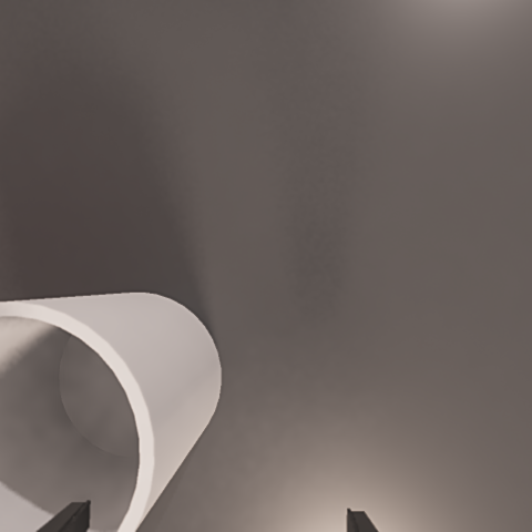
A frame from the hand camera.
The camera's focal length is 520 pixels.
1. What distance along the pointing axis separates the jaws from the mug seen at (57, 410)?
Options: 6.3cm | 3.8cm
6.3cm
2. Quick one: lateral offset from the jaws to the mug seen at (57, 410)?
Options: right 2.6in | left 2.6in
left 2.6in
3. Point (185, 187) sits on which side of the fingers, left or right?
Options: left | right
left
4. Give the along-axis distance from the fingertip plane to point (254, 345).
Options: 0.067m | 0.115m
0.067m
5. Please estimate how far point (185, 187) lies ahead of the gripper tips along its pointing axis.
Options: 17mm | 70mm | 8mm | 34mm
70mm
